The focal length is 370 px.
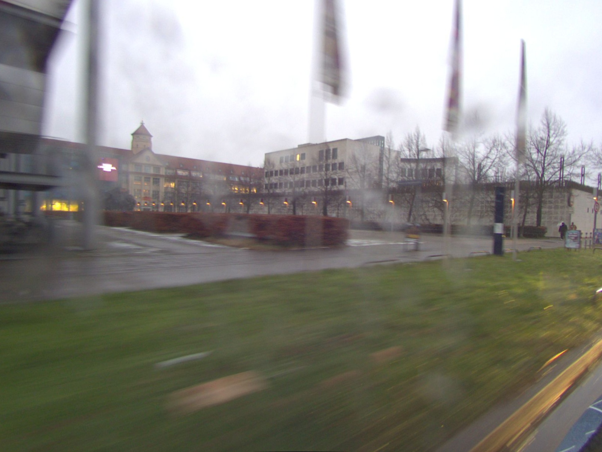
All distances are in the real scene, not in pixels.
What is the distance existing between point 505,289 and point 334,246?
9424 mm

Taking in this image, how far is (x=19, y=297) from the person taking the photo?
236 inches

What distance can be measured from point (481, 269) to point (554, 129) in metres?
32.5

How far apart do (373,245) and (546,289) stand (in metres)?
10.9

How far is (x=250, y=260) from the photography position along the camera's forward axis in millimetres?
11422

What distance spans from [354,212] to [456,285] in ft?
194

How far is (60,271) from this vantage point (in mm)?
8474

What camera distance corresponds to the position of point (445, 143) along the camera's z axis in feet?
127

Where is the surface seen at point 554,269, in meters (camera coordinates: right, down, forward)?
(7.32, 1.20, 10.81)

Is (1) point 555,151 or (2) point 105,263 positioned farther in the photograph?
(1) point 555,151

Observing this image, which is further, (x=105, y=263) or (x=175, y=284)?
(x=105, y=263)

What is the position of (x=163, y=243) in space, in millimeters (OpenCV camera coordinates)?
(-5733, 685, 15628)

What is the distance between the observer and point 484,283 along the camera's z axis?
7748 mm

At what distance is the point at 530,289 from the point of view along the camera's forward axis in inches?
286

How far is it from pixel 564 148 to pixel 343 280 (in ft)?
126

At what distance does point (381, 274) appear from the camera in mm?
8746

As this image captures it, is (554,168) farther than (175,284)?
Yes

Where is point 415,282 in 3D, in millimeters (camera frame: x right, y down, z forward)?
(2409, 1135, 7842)

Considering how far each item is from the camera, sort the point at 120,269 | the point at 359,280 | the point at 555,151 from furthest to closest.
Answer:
the point at 555,151 → the point at 120,269 → the point at 359,280

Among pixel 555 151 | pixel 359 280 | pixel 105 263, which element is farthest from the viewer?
pixel 555 151

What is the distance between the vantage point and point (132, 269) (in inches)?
358

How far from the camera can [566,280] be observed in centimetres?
901

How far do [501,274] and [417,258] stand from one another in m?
2.91
